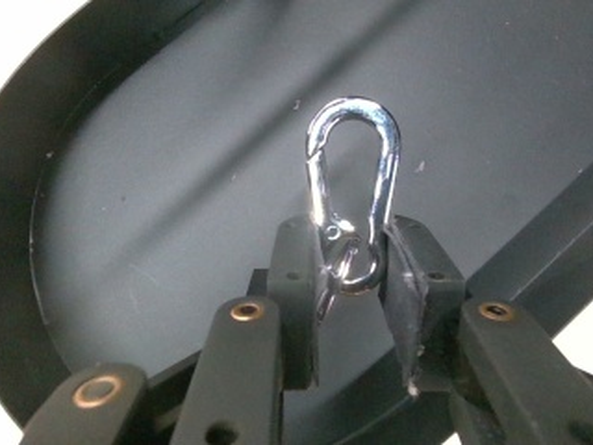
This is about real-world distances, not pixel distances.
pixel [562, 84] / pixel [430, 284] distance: 11.7 cm
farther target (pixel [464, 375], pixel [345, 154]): Pixel [345, 154]
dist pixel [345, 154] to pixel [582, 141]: 8.9 cm
